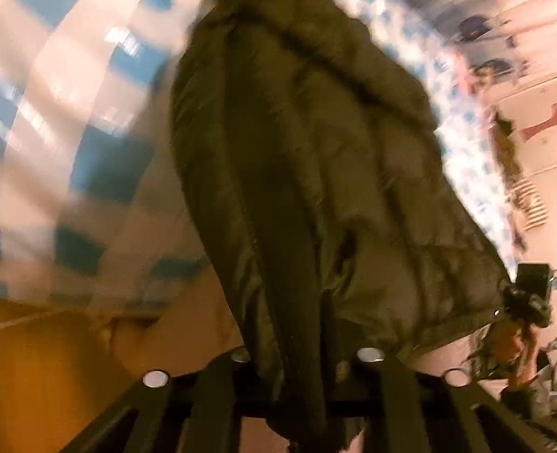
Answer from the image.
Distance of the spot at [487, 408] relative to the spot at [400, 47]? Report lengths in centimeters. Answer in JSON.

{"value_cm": 101.3}

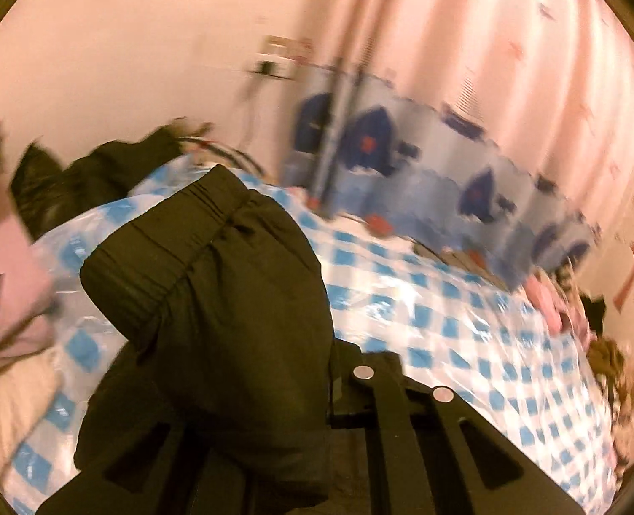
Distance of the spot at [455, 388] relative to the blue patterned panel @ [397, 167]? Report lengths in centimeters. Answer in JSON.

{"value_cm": 66.7}

